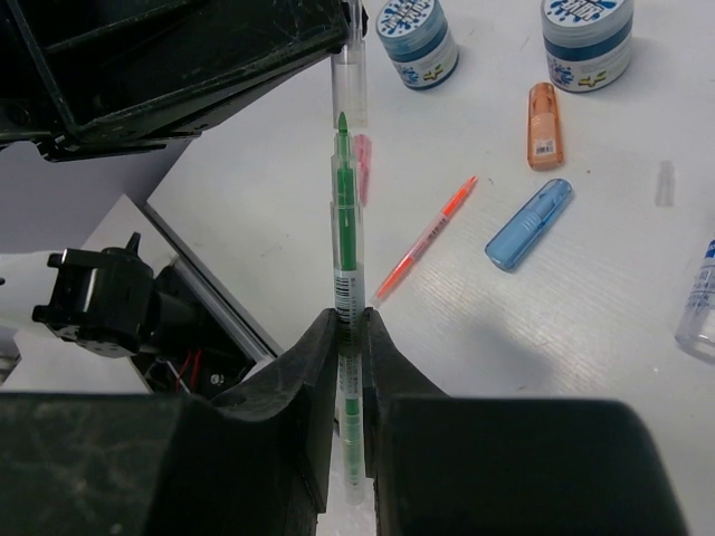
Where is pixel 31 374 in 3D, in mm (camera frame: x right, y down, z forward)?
(-461, 151, 595)

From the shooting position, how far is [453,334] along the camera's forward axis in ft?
1.14

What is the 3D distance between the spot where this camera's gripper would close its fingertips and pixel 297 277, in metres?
0.30

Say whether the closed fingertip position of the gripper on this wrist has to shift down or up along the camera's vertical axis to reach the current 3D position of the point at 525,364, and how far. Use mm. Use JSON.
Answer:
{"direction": "down", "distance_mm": 53}

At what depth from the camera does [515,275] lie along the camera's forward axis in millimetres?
343

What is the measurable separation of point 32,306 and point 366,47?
43.6cm

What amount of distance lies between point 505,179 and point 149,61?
31.2cm

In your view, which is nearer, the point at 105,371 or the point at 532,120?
the point at 532,120

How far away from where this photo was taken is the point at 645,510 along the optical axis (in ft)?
0.10

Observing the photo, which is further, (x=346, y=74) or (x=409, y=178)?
(x=409, y=178)

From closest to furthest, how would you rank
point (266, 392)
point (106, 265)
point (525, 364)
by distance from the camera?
1. point (266, 392)
2. point (525, 364)
3. point (106, 265)

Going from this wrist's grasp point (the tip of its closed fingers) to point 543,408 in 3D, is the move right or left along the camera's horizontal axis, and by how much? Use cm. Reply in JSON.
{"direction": "right", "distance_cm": 1.9}

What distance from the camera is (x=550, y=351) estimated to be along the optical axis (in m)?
0.31

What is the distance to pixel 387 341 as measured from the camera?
0.11 metres

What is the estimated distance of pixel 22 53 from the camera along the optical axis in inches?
4.59

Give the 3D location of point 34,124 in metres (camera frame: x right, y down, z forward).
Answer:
(-0.092, -0.039, 0.120)

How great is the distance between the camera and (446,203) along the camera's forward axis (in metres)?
0.40

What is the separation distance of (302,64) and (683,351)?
0.951 feet

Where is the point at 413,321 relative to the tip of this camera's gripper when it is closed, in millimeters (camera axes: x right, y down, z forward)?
(45, 28, 219)

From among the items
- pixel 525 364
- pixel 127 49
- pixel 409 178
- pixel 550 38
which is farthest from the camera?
pixel 409 178

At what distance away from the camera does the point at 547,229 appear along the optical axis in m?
0.34

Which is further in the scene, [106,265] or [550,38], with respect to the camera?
[106,265]

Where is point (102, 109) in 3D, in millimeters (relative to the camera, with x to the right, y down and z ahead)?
(-76, -45, 125)

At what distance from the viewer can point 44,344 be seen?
0.61 metres

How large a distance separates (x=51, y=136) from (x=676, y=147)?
1.245 feet

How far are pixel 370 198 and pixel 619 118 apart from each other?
225 mm

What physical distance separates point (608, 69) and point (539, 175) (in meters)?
0.10
